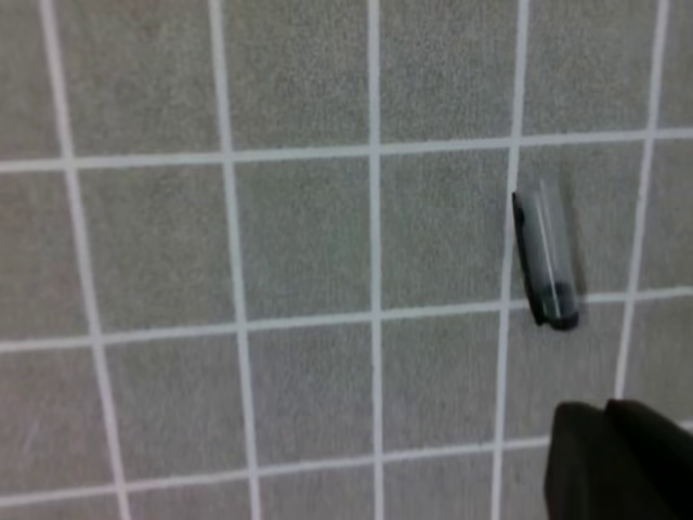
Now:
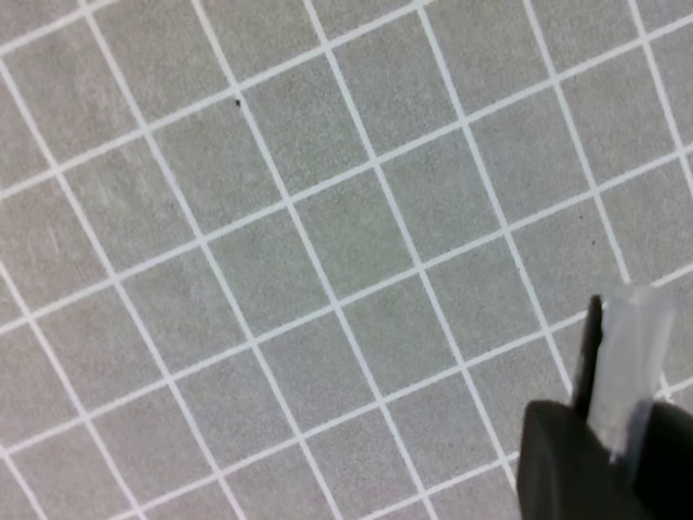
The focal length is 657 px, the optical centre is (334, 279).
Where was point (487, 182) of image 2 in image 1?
[659, 52]
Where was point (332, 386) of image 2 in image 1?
[321, 268]
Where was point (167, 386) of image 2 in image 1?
[60, 174]
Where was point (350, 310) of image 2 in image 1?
[394, 164]
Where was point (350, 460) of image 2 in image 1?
[300, 383]
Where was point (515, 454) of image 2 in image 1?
[514, 438]
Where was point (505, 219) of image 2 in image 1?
[654, 116]
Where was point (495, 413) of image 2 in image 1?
[515, 378]
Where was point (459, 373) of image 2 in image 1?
[496, 310]
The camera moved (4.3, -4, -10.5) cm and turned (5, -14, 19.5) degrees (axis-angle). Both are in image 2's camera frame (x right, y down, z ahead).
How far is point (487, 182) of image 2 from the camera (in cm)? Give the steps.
Match in image 1: (659, 52)
Lens distortion: small
Corrected for the turn = (659, 52) rotated by (-5, 14, -19.5) degrees = (767, -49)
Disparity in x = 767 - 487 = 280 px
Pixels from centre = 767 - 334 = 433 px
Depth = (focal length * move right - pixels from centre * move ahead) / disparity = (657 * 4.3 - 433 * (-10.5)) / 280 = (2825.1 - (-4546.5)) / 280 = 7371.6 / 280 = 26.3 cm
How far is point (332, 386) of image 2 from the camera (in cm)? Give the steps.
Match in image 1: (321, 268)
Lens distortion: small
Corrected for the turn = (321, 268) rotated by (-5, 14, -19.5) degrees = (488, 302)
Disparity in x = 488 - 332 = 156 px
Pixels from centre = 488 - 334 = 154 px
Depth = (focal length * move right - pixels from centre * move ahead) / disparity = (657 * 4.3 - 154 * (-10.5)) / 156 = (2825.1 - (-1617)) / 156 = 4442.1 / 156 = 28.5 cm
